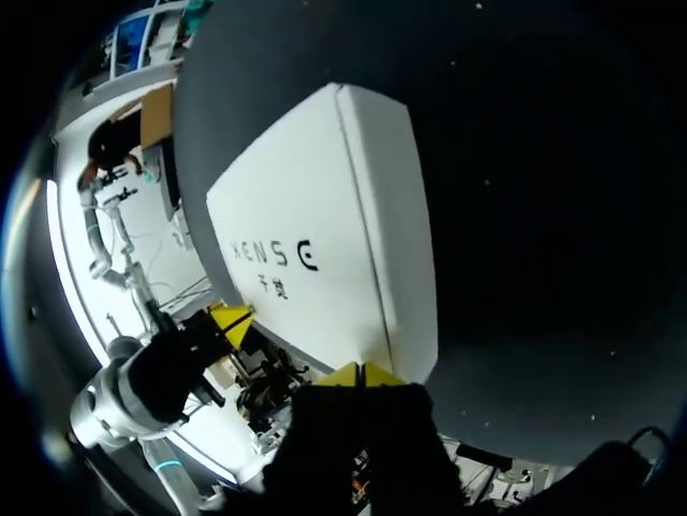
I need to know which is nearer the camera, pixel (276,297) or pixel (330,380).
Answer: Pixel (330,380).
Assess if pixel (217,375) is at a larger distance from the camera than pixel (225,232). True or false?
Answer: True.
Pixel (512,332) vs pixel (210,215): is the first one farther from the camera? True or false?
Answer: False.
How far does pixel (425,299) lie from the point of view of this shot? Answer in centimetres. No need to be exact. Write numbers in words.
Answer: Ten centimetres.
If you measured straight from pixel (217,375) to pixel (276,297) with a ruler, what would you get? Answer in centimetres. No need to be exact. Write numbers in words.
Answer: Three hundred fifty-six centimetres.
